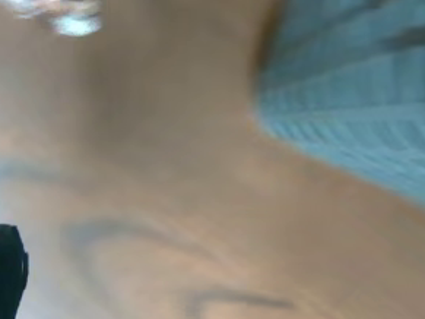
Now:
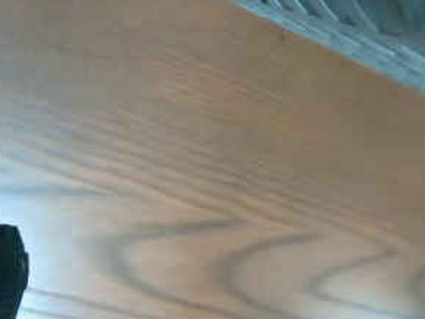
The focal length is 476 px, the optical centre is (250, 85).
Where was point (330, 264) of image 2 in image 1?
out of view
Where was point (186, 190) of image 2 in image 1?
[253, 265]
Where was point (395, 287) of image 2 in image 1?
out of view
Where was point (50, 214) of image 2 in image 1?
[154, 258]
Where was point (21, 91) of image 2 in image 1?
[157, 157]
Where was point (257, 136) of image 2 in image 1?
[311, 231]
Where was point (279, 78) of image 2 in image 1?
[331, 187]
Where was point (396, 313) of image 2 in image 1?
out of view
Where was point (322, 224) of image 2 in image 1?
out of view
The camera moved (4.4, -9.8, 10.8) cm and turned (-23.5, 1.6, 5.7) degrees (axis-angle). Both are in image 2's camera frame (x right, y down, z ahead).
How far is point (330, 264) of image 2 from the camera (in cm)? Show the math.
Match in image 1: out of view, so can't triangulate
Estimated depth ~ 43.2 cm
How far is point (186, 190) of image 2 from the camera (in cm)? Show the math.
Match in image 1: (253, 265)
Lens distortion: small
With the camera's turn undone = (253, 265) rotated by (23.5, -1.6, -5.7) degrees = (247, 62)
Shift in y = 62 - 190 = -128 px
Pixels from centre = 62 - 85 = -23 px
Depth = (focal length * move down - pixels from centre * move ahead) / shift = (476 * (-9.8) - (-23) * 10.8) / (-128) = (-4664.8 - (-248.4)) / (-128) = -4416.4 / (-128) = 34.5 cm
